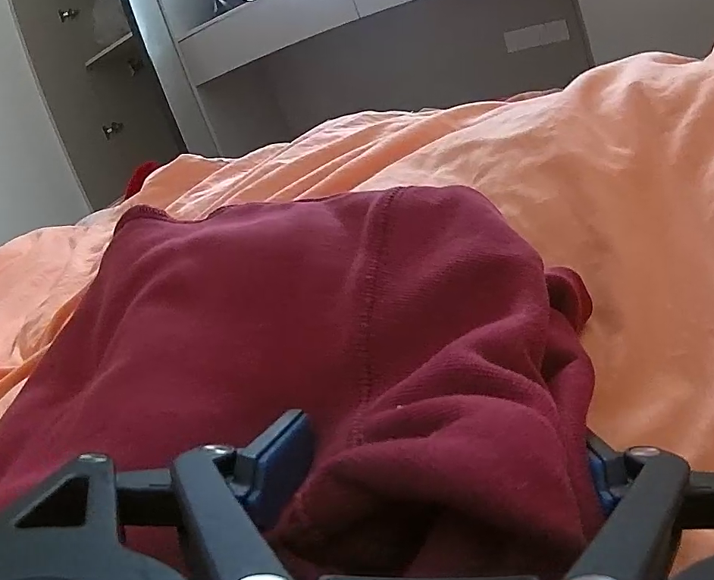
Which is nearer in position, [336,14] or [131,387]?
[131,387]

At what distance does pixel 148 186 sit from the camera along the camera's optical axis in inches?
32.33

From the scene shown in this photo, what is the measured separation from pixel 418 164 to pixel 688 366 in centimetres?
24.3

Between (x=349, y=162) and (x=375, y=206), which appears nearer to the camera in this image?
(x=375, y=206)

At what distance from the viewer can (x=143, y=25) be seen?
167.3cm

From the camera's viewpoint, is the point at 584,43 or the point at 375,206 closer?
the point at 375,206

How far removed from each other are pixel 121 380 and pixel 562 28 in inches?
84.72

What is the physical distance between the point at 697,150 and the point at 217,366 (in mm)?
240

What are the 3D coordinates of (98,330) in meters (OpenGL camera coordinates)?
(-0.092, -0.014, -0.185)

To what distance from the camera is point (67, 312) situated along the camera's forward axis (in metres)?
0.559

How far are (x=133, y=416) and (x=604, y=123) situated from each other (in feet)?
0.905

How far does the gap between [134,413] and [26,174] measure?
2.079 m

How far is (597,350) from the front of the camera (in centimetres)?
19.3

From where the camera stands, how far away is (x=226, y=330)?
0.537 feet

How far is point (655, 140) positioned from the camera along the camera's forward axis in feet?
0.861

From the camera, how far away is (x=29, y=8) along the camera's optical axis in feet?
5.815

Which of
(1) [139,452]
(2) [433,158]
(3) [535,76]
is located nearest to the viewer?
(1) [139,452]

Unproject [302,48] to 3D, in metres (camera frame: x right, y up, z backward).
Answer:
(-0.252, 1.010, -2.216)

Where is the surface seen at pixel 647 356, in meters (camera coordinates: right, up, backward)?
(0.102, -0.024, -0.181)

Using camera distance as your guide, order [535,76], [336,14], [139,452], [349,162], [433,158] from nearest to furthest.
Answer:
[139,452], [433,158], [349,162], [336,14], [535,76]

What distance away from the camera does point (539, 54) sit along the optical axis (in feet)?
6.382

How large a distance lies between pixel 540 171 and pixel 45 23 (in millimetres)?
2322

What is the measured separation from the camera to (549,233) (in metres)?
0.247
